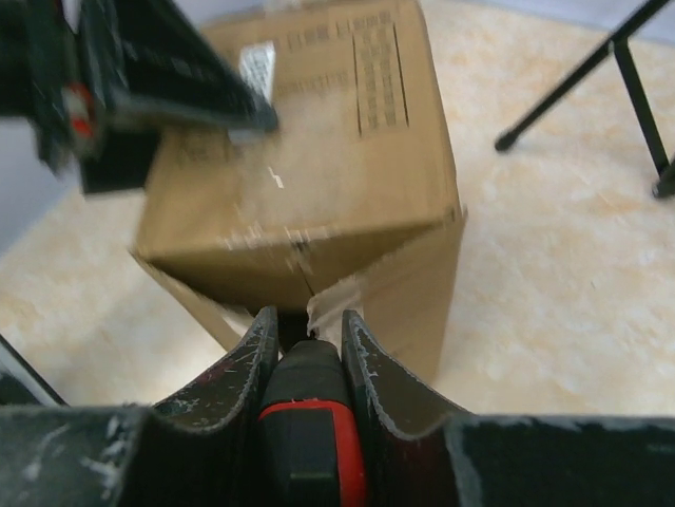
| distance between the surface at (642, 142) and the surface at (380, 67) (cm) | 38 |
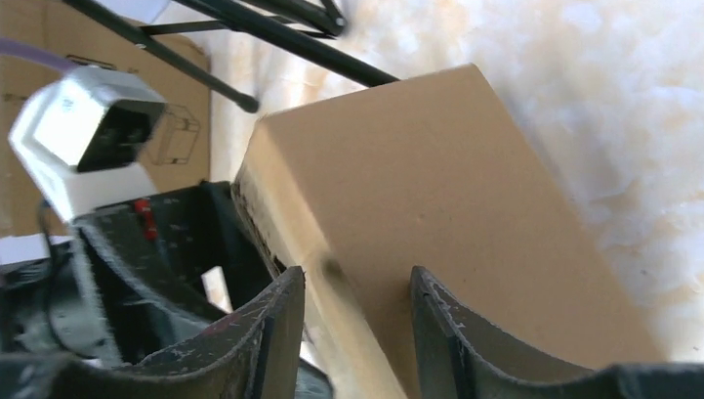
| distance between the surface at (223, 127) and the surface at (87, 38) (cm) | 17 |
